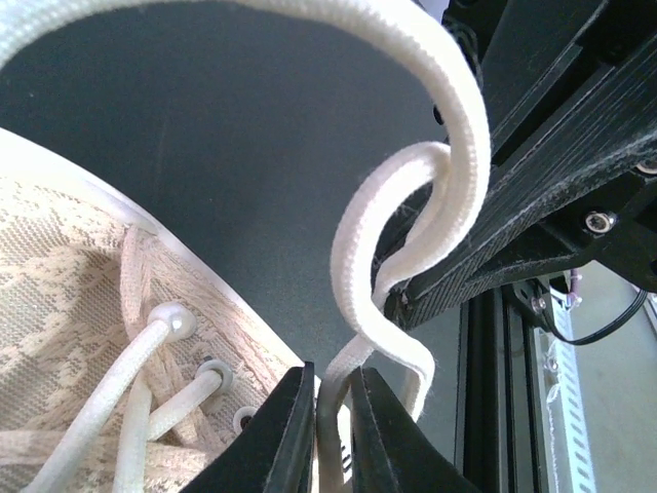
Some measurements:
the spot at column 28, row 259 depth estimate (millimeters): 92
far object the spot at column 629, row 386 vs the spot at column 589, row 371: spot at column 629, row 386
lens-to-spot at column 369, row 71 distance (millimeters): 333
